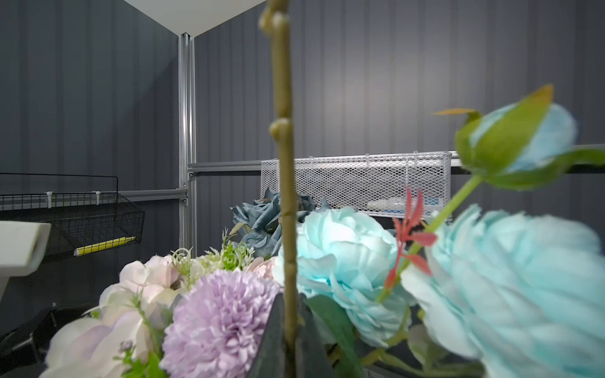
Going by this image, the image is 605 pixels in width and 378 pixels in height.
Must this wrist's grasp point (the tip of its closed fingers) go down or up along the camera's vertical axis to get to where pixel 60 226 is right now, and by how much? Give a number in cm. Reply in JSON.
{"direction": "down", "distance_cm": 4.2}

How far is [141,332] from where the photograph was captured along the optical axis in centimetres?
12.4

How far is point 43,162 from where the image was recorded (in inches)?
19.76

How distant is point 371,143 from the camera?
19.42 inches

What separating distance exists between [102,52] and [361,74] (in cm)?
69.6

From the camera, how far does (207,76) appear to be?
0.740 m

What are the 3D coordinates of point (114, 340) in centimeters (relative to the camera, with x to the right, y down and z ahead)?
(-9.9, 8.1, 11.8)

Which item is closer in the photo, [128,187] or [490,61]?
[490,61]

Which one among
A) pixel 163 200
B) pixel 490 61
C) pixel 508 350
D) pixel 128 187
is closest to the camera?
pixel 508 350

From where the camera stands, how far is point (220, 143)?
72.6 centimetres

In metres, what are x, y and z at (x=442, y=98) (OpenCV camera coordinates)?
(0.302, -0.164, 0.427)

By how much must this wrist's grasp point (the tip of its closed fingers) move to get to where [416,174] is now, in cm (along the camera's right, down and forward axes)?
(23.6, -7.2, 31.0)

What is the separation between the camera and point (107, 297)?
14.1cm

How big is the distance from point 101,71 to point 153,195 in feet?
1.167

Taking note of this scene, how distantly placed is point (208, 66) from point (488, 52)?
75.9 centimetres

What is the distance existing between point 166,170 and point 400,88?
0.764 m

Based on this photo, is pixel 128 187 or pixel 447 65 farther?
pixel 128 187

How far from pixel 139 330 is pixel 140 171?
704mm

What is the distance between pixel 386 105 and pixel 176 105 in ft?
2.314

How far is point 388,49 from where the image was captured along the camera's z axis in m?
0.469

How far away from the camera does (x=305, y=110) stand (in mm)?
567

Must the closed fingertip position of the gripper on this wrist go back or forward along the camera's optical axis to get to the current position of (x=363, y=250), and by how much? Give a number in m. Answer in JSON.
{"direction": "forward", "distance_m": 0.018}

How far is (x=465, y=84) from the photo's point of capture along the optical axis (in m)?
0.409

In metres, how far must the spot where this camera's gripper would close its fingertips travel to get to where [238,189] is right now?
0.643

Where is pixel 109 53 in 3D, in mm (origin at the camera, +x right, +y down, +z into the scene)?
(-516, -347, 593)

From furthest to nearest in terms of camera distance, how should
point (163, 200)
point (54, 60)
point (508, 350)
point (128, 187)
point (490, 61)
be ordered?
1. point (163, 200)
2. point (128, 187)
3. point (54, 60)
4. point (490, 61)
5. point (508, 350)

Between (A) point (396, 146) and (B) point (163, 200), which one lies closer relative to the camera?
(A) point (396, 146)
